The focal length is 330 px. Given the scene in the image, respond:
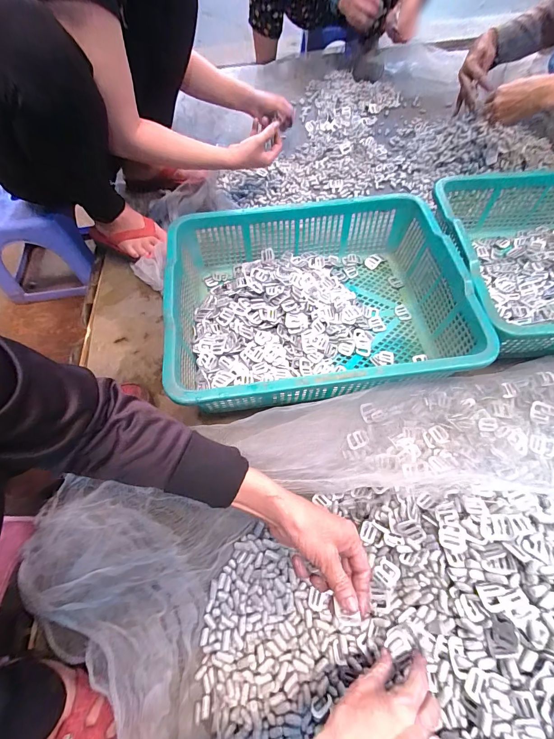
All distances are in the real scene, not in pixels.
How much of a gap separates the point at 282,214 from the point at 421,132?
28.49 inches

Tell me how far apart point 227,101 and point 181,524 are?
98.3cm

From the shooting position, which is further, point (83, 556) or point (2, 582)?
point (2, 582)

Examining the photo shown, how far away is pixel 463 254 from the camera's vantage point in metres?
0.572

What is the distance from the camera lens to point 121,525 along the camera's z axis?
438mm

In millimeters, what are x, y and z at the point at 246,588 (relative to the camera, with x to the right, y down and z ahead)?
(-39, 278, 419)

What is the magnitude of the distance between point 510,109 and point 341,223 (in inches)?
16.49

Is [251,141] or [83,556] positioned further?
[251,141]

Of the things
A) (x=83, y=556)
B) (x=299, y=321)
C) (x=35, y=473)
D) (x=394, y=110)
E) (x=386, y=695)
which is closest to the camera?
(x=386, y=695)

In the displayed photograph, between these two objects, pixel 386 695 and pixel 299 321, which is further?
pixel 299 321

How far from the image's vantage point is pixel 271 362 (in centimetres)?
54.7

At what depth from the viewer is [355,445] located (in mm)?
518

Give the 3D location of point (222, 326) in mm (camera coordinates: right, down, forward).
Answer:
(-96, -75, 576)

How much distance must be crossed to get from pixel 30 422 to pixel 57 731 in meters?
0.342

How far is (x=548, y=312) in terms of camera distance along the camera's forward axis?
0.597 m

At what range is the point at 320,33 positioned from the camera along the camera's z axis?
1.334 meters

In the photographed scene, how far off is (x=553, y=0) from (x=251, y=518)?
1.414 metres

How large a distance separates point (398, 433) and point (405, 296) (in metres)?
0.309

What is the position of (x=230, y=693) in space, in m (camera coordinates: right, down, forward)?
(-0.053, 0.368, 0.376)

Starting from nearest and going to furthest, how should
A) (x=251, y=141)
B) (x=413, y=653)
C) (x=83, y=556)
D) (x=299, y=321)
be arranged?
(x=413, y=653)
(x=83, y=556)
(x=299, y=321)
(x=251, y=141)

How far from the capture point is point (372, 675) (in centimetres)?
33.1

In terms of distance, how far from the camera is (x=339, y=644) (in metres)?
0.396

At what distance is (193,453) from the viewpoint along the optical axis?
0.339m
